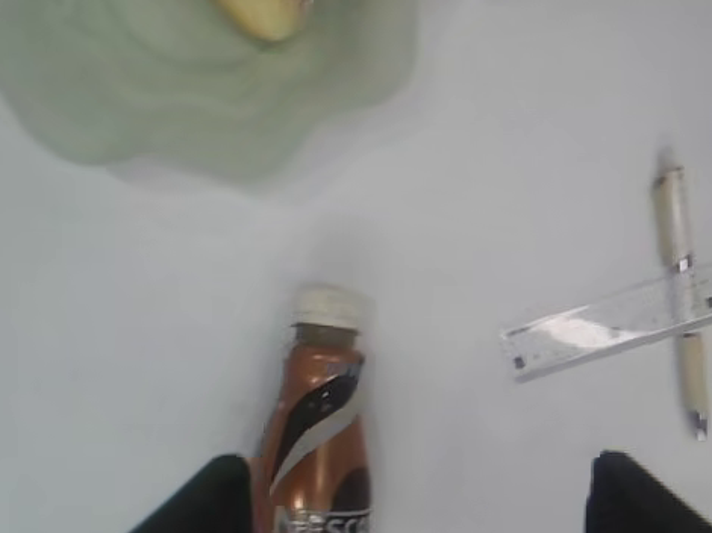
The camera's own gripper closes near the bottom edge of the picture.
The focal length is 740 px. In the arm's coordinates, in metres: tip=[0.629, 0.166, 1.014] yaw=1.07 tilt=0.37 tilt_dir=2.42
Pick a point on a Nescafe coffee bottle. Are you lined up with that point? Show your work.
Nescafe coffee bottle: pixel (312, 503)
Where the gripper would land: (371, 372)
Gap right in the picture ~ -0.025 m
Gap up in the picture ~ -0.049 m
Picture right, in the arm's axes = (cos(yaw), sin(yaw)) = (cos(1.07), sin(1.07)) = (0.480, 0.877)
Picture up, in the arm's axes = (-sin(yaw), cos(yaw)) = (-0.877, 0.480)
Move = gap right * picture right + gap up * picture up = -0.025 * (0.480, 0.877) + (-0.049) * (-0.877, 0.480) = (0.031, -0.045) m
New position = tip + move = (0.629, 0.166) + (0.031, -0.045) = (0.660, 0.121) m
Length of the move = sqrt(0.031**2 + (-0.045)**2) = 0.055 m
Lined up (within 0.02 m)? 0.055 >= 0.02, so no
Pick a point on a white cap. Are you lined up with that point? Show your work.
White cap: pixel (334, 306)
Where the gripper would land: (371, 372)
Gap right in the picture ~ -0.018 m
Gap up in the picture ~ 0.032 m
Picture right, in the arm's axes = (cos(yaw), sin(yaw)) = (cos(1.07), sin(1.07)) = (0.480, 0.877)
Picture up, in the arm's axes = (-sin(yaw), cos(yaw)) = (-0.877, 0.480)
Move = gap right * picture right + gap up * picture up = -0.018 * (0.480, 0.877) + 0.032 * (-0.877, 0.480) = (-0.037, 0.000) m
New position = tip + move = (0.629, 0.166) + (-0.037, 0.000) = (0.592, 0.166) m
Length of the move = sqrt((-0.037)**2 + 0.000**2) = 0.037 m
Lined up (within 0.02 m)? 0.037 >= 0.02, so no
